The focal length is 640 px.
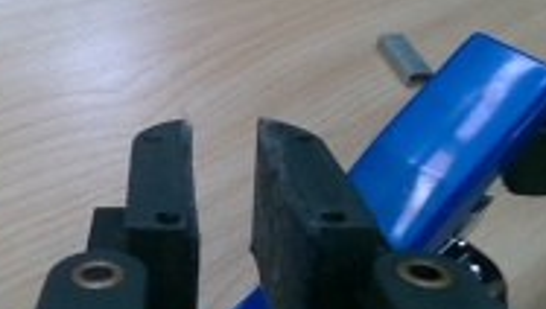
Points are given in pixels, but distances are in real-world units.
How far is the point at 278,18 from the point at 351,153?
0.109 metres

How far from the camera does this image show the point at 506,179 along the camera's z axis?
17.9 cm

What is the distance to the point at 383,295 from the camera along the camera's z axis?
0.234ft

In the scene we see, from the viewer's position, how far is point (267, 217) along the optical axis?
3.78 inches

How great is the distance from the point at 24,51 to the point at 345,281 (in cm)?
25.8

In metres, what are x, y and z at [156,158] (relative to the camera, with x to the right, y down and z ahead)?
(-0.017, 0.001, 0.090)

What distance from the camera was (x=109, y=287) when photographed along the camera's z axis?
0.066m

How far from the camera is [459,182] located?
14.4 cm

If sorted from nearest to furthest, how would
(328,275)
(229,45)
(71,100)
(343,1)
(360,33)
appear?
(328,275)
(71,100)
(229,45)
(360,33)
(343,1)

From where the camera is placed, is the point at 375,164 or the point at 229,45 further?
the point at 229,45

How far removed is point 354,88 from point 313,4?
0.267 feet

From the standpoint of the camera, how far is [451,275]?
75mm

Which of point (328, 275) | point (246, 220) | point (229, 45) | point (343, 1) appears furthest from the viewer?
point (343, 1)

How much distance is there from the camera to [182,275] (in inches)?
3.01

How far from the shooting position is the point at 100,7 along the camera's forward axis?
335 millimetres

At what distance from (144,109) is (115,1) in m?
0.096

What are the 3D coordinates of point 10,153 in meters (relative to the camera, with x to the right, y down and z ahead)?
(-0.105, 0.000, 0.240)

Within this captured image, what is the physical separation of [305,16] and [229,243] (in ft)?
0.577

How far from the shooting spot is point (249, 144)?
0.271 meters

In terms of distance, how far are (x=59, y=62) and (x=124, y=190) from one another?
9.1cm

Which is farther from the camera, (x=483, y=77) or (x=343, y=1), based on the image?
(x=343, y=1)

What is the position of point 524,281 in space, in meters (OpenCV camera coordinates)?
(0.086, 0.044, 0.243)

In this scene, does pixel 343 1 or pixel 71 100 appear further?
pixel 343 1
